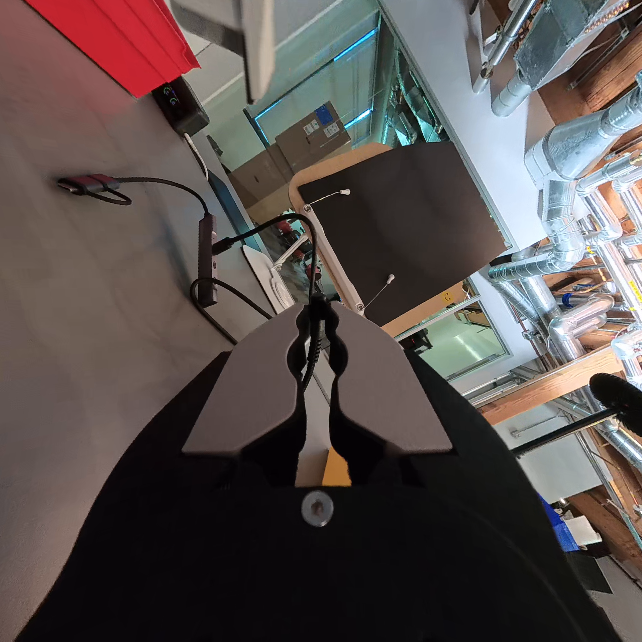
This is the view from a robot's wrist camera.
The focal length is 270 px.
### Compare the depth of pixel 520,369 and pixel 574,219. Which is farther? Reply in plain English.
It would be pixel 520,369.

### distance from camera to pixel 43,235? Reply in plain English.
Estimated at 0.5ft.

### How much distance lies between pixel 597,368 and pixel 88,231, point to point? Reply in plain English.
Looks like 12.1ft.

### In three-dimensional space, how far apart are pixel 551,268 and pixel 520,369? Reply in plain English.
About 7.1ft, straight-line.

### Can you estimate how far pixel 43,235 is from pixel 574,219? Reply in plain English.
About 10.7ft apart.

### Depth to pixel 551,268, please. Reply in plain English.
Pixel 551,268 sits about 8.3ft away.

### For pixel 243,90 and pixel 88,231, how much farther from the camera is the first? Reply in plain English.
Around 8.9ft deeper.

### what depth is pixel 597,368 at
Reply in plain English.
Depth: 8.4ft.

